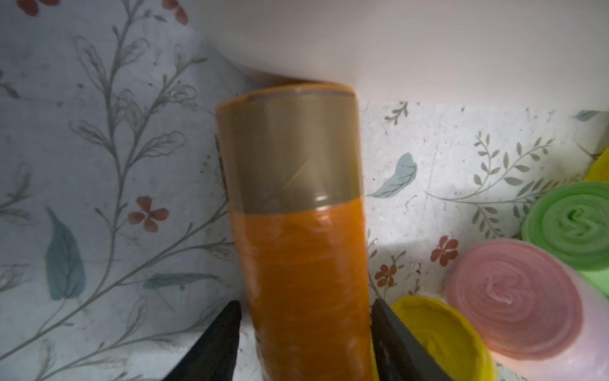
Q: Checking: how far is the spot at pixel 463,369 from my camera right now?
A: Approximately 76 millimeters.
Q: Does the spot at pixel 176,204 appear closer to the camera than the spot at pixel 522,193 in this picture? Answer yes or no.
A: Yes
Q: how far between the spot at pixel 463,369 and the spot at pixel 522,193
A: I get 98 millimeters.
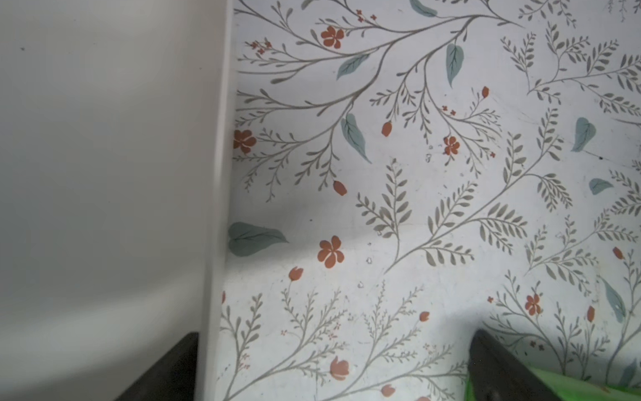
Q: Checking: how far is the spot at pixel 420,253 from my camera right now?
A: Approximately 177 millimeters.
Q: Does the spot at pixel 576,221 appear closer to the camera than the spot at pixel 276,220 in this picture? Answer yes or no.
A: No
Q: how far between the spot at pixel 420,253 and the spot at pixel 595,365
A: I get 146 millimeters.
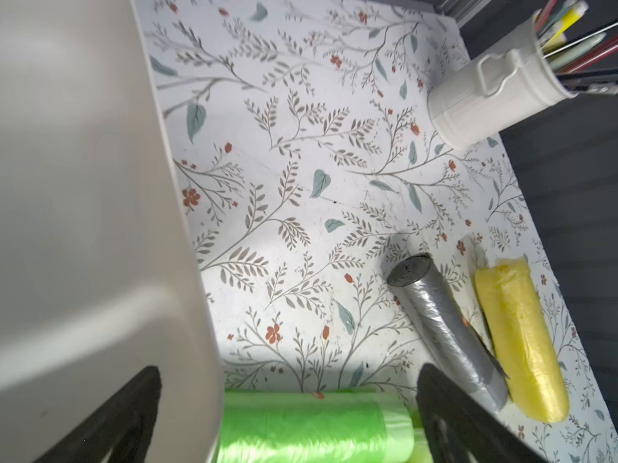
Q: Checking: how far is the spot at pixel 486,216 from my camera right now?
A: Approximately 387 millimeters.
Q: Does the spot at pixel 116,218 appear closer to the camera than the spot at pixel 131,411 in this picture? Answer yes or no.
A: No
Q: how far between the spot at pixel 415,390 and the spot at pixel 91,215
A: I get 295 millimeters.
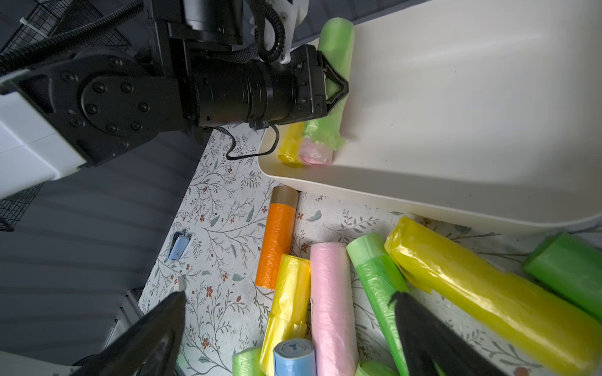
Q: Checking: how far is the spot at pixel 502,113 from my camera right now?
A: Approximately 249 millimeters.
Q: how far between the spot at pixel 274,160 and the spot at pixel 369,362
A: I get 279 millimeters.
